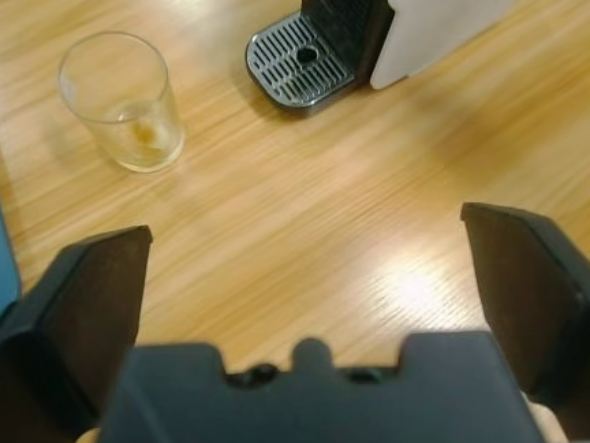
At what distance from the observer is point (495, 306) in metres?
0.10

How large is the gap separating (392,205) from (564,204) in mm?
165

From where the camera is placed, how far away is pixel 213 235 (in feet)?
1.12

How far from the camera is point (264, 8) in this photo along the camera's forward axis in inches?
16.26

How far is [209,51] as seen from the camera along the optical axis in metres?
0.39

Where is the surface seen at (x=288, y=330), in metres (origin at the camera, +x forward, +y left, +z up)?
(0.322, 0.005, -0.088)

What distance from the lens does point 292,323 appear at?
0.32 m

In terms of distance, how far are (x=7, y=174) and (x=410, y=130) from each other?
35.2 centimetres

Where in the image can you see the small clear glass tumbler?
[124,103]

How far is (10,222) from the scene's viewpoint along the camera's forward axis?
0.33m

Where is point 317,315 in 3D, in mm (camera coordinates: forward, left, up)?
(327, -19, -77)

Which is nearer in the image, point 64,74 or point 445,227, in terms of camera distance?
point 64,74

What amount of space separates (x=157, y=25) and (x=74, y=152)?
0.14 metres

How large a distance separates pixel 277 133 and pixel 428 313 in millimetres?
206

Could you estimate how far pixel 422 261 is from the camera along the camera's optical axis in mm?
349

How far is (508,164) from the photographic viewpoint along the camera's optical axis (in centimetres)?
38.4

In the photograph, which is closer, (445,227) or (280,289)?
(280,289)

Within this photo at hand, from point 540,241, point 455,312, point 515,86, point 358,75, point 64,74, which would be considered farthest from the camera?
point 515,86
